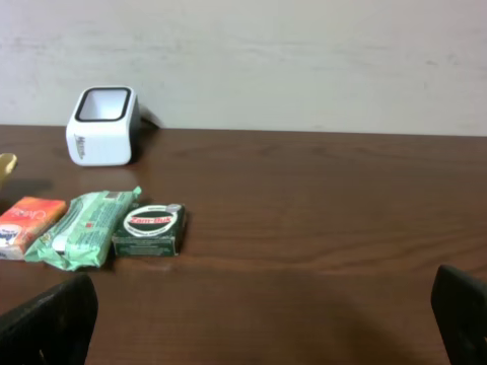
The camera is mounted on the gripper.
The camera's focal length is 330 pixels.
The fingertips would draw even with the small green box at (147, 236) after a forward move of 19.8 cm.
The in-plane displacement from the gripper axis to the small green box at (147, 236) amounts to 11.0 cm to the left and 11.2 cm down.
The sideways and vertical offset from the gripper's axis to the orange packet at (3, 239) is 24.4 cm to the left and 10.8 cm down.
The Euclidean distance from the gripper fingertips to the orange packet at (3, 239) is 32.4 cm.
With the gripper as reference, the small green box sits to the left.
